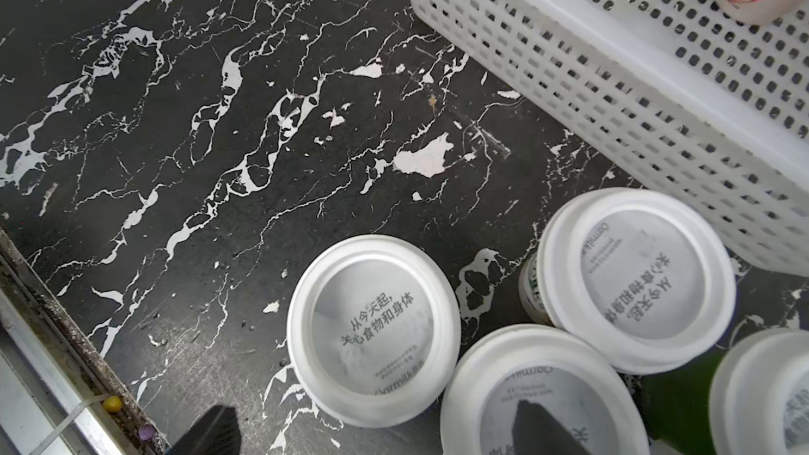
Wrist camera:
Q1. Picture-wise, is the basket seen at x=760, y=122 up or down from the yogurt cup seen at x=372, y=313?
A1. Up

Q2. Is the measured width of the yogurt cup seen at x=372, y=313 below 10cm?
A2. Yes

Q3. Going by the photo, to move the basket seen at x=760, y=122 to where the yogurt cup seen at x=372, y=313 is, would you go right or left?
A3. Left

